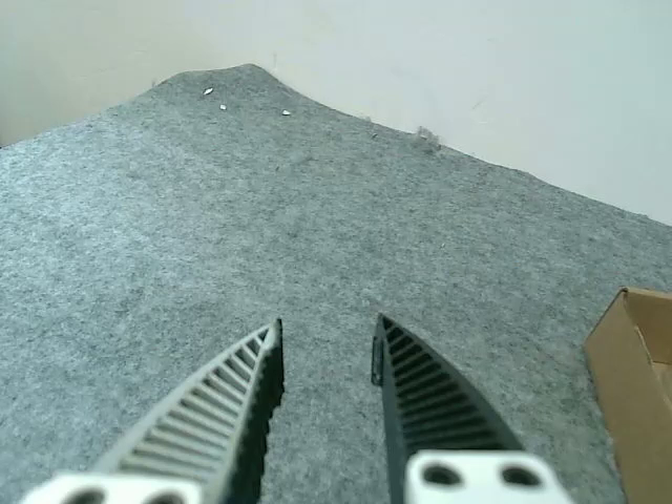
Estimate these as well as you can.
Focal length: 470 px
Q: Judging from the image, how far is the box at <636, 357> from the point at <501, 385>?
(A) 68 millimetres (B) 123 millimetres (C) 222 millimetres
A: A
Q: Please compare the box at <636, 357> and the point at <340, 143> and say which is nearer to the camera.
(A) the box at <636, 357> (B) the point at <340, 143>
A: A
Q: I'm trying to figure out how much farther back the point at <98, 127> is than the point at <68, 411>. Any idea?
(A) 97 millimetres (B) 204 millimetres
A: B
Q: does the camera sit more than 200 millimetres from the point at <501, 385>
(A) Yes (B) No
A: A
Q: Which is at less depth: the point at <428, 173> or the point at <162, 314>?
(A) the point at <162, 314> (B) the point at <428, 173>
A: A
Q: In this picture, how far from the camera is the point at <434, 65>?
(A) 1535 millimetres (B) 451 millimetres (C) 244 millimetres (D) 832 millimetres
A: B
